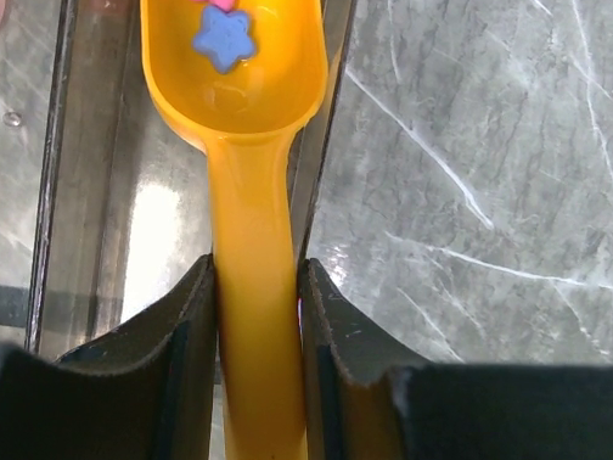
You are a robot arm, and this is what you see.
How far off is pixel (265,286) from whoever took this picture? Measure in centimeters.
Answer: 12.9 centimeters
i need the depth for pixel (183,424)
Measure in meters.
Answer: 0.080 meters
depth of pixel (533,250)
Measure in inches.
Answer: 8.7 inches
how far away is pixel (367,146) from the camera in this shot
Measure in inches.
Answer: 7.9 inches
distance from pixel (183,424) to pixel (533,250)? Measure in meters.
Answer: 0.188 meters
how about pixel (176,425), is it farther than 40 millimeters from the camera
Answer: yes
